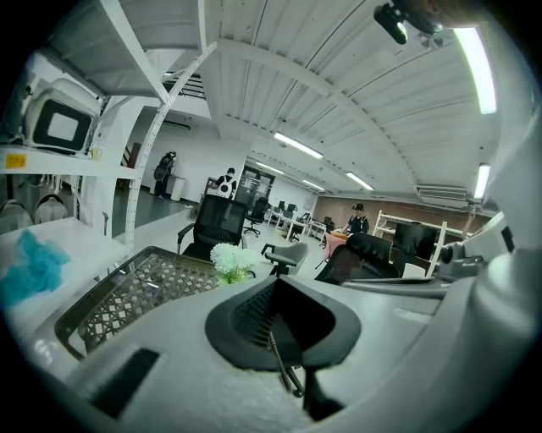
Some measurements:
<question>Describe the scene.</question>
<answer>A fisheye view shows a large office-like room with a curved white ceiling and bright strip lights. In the foreground is a pale surface with a dark patterned tray, while shelves stand to the left. Office chairs, desks and a few people or figures can be seen further back.</answer>
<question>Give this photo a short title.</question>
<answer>Fisheye view of an open office</answer>
<question>How far does the white flowers at [230, 258] lie from the point of view of this shot? [metres]</question>
<answer>0.28</answer>
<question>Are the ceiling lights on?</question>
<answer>Yes, the ceiling lights are on.</answer>
<question>How far is the white flowers at [230, 258] away from pixel [265, 192]? [metres]</question>
<answer>4.73</answer>
<question>How far does pixel [340, 136] lie from the point of view of this shot? [metres]</question>
<answer>2.31</answer>
